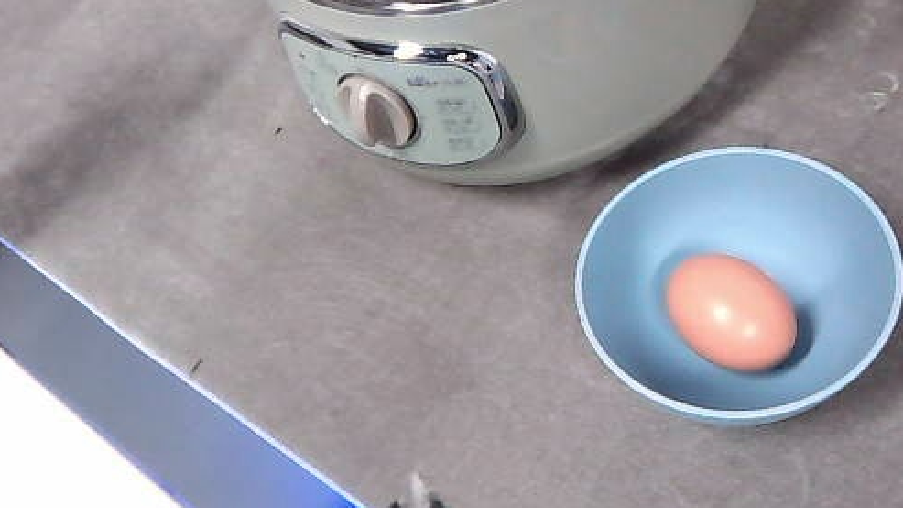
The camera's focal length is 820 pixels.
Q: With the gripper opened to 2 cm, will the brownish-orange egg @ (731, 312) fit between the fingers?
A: nope
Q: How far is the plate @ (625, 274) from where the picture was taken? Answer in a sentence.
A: Relative to the camera, the plate @ (625, 274) sits at a depth of 36.8 cm.
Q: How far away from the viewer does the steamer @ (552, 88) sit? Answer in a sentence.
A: Seen from the camera, the steamer @ (552, 88) lies at a depth of 35.2 cm.
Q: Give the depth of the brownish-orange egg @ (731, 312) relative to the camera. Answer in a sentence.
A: In this image, the depth of the brownish-orange egg @ (731, 312) is roughly 34.1 cm.
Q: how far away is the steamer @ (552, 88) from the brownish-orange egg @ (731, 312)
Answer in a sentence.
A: The 3D distance between the brownish-orange egg @ (731, 312) and the steamer @ (552, 88) comes to 12.0 cm.
